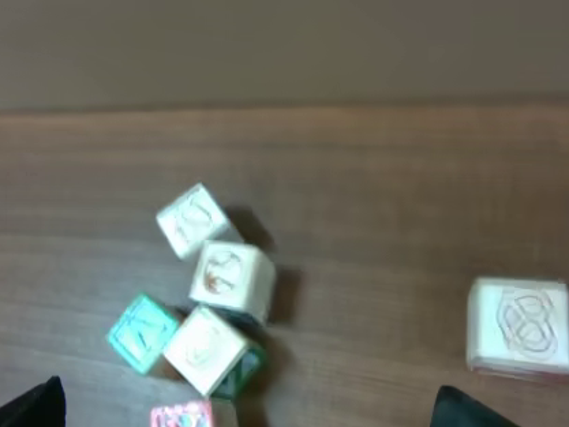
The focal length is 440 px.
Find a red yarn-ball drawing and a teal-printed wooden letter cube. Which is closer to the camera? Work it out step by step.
Red yarn-ball drawing: pixel (527, 311), depth ≈ 16.3 cm
Teal-printed wooden letter cube: pixel (141, 333), depth ≈ 20.8 cm
Depths: 16.3 < 20.8
Closer: red yarn-ball drawing
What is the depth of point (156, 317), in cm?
20.9
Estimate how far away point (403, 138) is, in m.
0.24
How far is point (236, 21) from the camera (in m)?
0.22
